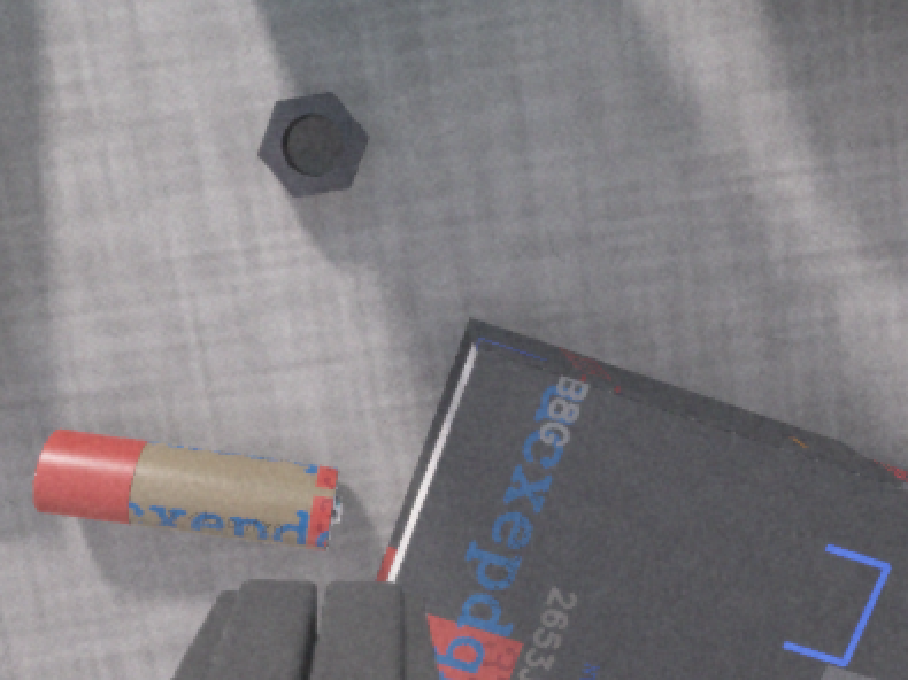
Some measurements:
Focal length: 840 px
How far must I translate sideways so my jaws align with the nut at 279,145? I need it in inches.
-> left: 0.4 in
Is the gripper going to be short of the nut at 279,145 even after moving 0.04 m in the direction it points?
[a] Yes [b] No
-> a
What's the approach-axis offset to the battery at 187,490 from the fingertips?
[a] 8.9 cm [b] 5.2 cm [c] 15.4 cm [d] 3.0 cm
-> b
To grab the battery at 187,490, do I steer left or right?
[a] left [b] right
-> a
